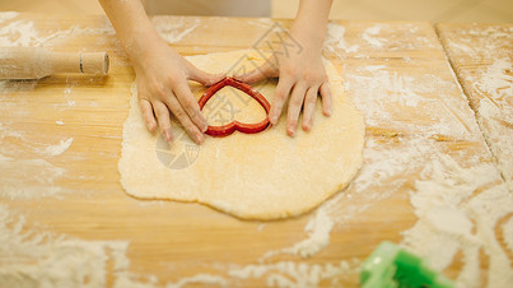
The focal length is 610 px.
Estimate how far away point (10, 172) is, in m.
0.665
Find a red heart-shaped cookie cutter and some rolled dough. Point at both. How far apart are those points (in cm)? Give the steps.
Red heart-shaped cookie cutter: at (236, 124), depth ≈ 70.5 cm
Rolled dough: at (246, 156), depth ≈ 68.0 cm
Gap across the image ≈ 3.6 cm
Depth gap = 70.5 - 68.0 = 2.5 cm
Distance = √(gap across the image² + depth gap²) = √(3.6² + 2.5²) = 4.4 cm
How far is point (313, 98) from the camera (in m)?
0.726
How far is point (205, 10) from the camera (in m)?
0.961
